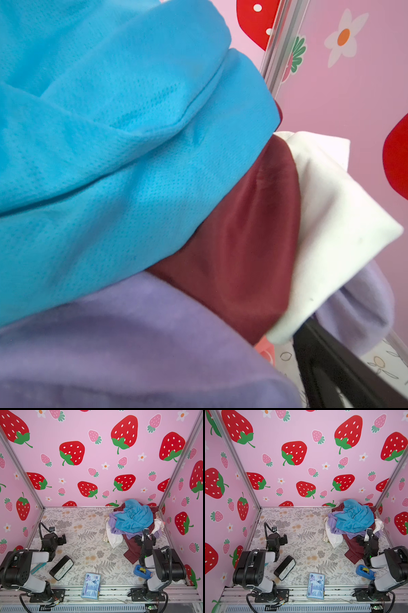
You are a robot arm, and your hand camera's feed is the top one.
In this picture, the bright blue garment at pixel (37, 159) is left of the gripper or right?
From what I can see, left.

